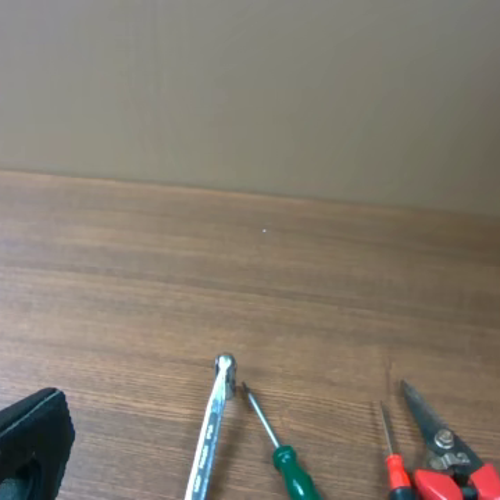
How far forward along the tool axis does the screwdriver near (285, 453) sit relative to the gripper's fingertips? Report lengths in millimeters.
approx. 125 millimeters
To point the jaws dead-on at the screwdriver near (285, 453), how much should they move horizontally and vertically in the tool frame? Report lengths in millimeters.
left by 3 millimeters, then down by 155 millimeters
